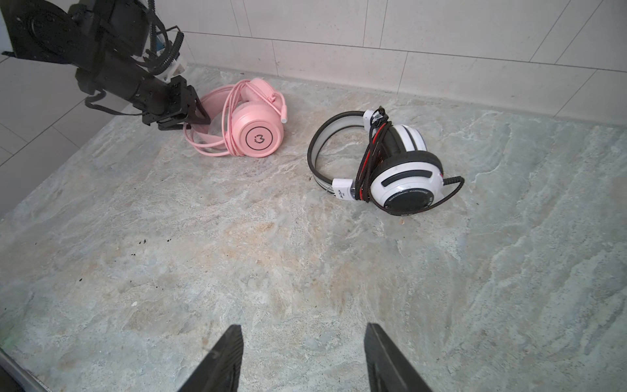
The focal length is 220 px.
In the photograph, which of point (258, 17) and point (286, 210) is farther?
point (258, 17)

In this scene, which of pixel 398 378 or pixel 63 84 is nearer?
pixel 398 378

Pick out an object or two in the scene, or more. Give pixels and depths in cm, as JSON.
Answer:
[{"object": "pink headset", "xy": [260, 136], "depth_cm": 42.8}]

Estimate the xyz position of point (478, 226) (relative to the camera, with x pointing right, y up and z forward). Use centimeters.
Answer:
(27.6, -2.3, 34.3)

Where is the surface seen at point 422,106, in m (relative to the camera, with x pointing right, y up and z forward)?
(0.265, 0.213, 0.485)

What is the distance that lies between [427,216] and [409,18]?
0.366 meters

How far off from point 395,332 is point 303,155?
328mm

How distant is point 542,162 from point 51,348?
2.768ft

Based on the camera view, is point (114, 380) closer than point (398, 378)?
No

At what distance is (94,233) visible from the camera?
424mm

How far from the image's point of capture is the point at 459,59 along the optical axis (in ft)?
1.469

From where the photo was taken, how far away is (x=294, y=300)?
323 mm

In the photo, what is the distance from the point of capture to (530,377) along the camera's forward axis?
252 millimetres

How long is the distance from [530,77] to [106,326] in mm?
844

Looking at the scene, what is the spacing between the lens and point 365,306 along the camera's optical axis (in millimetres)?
307

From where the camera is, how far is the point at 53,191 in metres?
0.494

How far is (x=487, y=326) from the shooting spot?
0.280m

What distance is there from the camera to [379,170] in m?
0.317
